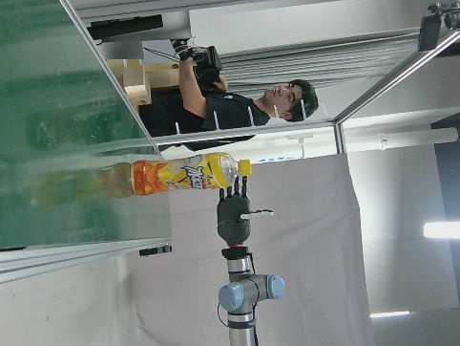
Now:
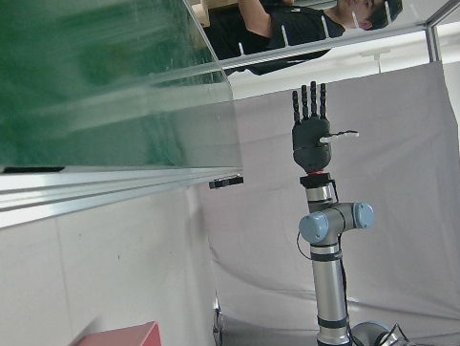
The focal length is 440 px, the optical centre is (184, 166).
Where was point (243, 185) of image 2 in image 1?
[172, 254]
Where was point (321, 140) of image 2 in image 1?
[241, 217]
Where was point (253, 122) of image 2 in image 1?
[184, 195]
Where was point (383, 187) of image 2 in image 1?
[297, 261]
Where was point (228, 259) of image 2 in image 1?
[154, 326]
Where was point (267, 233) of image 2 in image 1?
[192, 301]
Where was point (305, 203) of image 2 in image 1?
[227, 273]
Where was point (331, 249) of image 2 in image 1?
[246, 318]
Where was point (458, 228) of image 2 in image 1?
[361, 303]
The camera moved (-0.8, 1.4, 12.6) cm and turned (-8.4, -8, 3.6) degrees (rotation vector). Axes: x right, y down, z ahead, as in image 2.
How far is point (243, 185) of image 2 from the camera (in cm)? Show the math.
In image 1: (172, 254)
Lens distortion: small
Corrected for the turn = (172, 254) rotated by (8.4, 8, -3.6) degrees = (237, 187)
Disparity in x = 237 - 243 = -6 px, too small to triangulate
Depth by eye ≈ 172.3 cm
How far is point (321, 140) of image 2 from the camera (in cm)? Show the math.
In image 1: (241, 217)
Lens distortion: small
Corrected for the turn = (241, 217) rotated by (8.4, 8, -3.6) degrees = (306, 147)
Disparity in x = 306 - 321 = -15 px
Pixels from centre = 306 - 184 = 122 px
Depth = (focal length × move right - pixels from centre × move ahead) / disparity = (440 × (-0.8) - 122 × 12.6) / (-15) = (-352 - 1537.2) / (-15) = -1889.2 / (-15) = 125.9 cm
